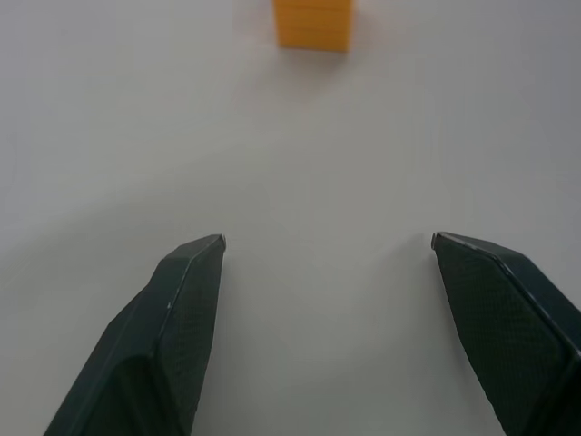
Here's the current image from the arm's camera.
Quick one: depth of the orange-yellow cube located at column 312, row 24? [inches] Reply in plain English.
Relative to the camera, the orange-yellow cube located at column 312, row 24 sits at a depth of 6 inches.
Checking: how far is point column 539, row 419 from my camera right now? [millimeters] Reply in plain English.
The depth of point column 539, row 419 is 61 millimeters.
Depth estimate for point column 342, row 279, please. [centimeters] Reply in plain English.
The camera sees point column 342, row 279 at a depth of 10 centimeters.
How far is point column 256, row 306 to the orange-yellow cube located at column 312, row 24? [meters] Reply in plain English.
The 3D distance between point column 256, row 306 and the orange-yellow cube located at column 312, row 24 comes to 0.11 meters.
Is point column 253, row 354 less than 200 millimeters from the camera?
yep
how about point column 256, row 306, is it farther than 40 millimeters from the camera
yep
